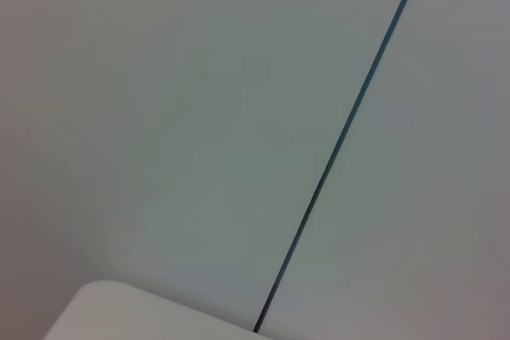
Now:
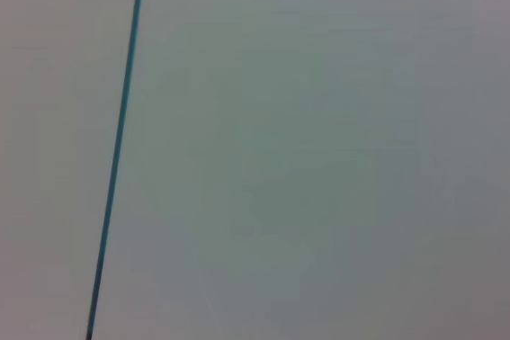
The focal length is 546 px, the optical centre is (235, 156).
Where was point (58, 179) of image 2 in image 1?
[330, 46]
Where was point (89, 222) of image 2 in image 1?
[346, 92]
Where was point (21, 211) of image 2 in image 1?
[290, 69]
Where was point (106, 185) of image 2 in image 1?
[371, 62]
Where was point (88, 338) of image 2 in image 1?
[317, 190]
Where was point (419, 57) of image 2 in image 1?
out of view
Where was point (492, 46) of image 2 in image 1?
out of view
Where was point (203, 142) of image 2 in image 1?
[478, 39]
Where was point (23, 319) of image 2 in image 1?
[269, 161]
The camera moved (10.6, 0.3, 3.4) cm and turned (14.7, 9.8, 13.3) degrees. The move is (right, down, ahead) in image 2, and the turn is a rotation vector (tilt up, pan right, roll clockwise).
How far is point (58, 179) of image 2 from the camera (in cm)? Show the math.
Same point in image 1: (330, 46)
Lens distortion: small
Without the rotation = (330, 46) rotated by (-14.7, -9.8, -13.3) degrees = (224, 180)
Parallax in x = 224 - 58 = 166 px
Pixels from centre = 224 - 235 = -11 px
Depth = (focal length × move right - pixels from centre × move ahead) / parallax = (546 × 10.6 - (-11) × 3.4) / 166 = (5787.6 - (-37.4)) / 166 = 5825 / 166 = 35.1 cm
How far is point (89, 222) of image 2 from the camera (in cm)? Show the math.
Same point in image 1: (346, 92)
Lens distortion: small
Without the rotation = (346, 92) rotated by (-14.7, -9.8, -13.3) degrees = (250, 219)
Parallax in x = 250 - 89 = 161 px
Pixels from centre = 250 - 235 = 15 px
Depth = (focal length × move right - pixels from centre × move ahead) / parallax = (546 × 10.6 - 15 × 3.4) / 161 = (5787.6 - 51) / 161 = 5736.6 / 161 = 35.6 cm
